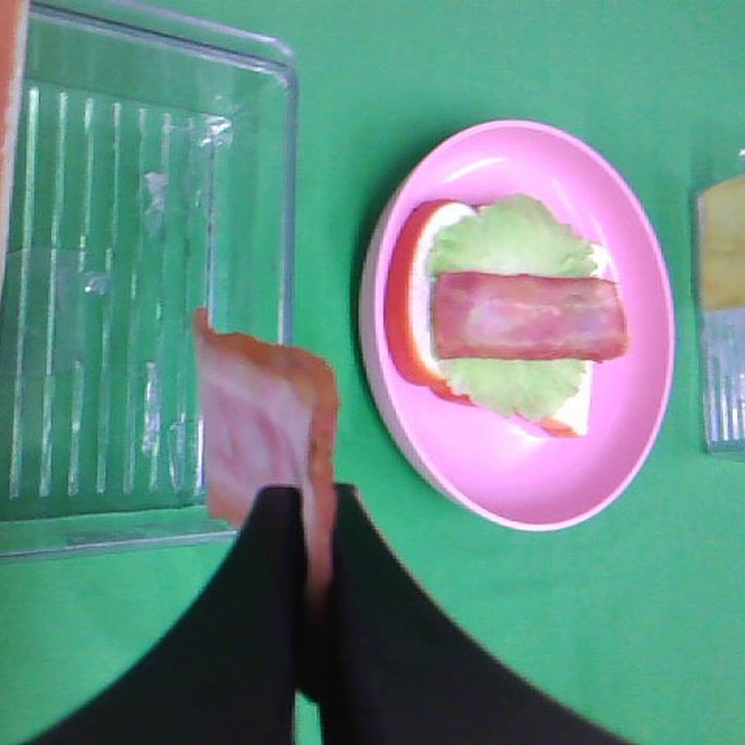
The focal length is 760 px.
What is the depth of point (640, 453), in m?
0.424
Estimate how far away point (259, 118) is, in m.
0.329
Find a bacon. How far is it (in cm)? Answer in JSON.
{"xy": [502, 317], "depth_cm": 38.1}
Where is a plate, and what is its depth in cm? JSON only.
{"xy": [526, 480], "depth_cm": 41.0}
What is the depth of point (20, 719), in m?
0.290
